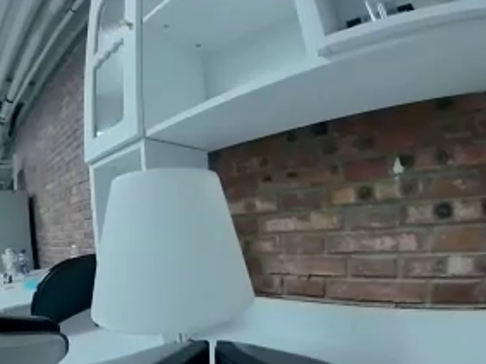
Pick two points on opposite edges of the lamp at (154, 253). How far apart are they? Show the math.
True size: about 16.3 cm
Opposite edges: (98, 253), (241, 253)
Apparent size = 241 - 98 = 143 px
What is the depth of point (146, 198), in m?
0.270
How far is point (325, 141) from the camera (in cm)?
60.0
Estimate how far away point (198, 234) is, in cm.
27.1
